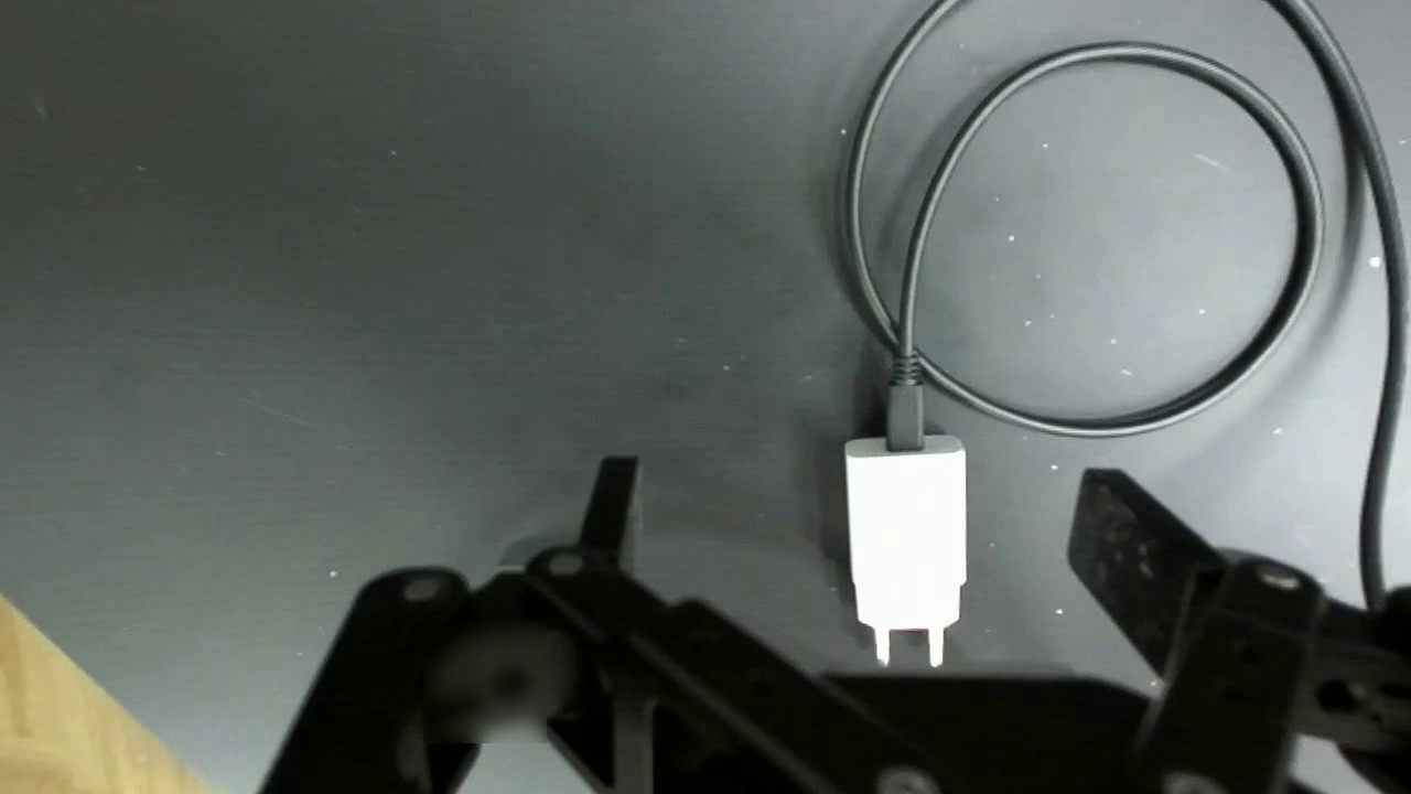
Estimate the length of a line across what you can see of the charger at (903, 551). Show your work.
Actual size ≈ 3.8 cm
Endpoints: (851, 553), (964, 549)
Size in the image = √((964 - 851)² + (553 - 549)²) = 113 px
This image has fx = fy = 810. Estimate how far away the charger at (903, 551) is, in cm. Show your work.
Distance = focal length · actual size / size in the image = 810 · 3.8 / 113 = 27.2 cm
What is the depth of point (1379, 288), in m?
0.26
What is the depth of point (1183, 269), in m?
0.26
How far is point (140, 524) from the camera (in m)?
0.34
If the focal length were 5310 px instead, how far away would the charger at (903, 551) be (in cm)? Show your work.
Distance = focal length · actual size / size in the image = 5310 · 3.8 / 113 = 178.6 cm
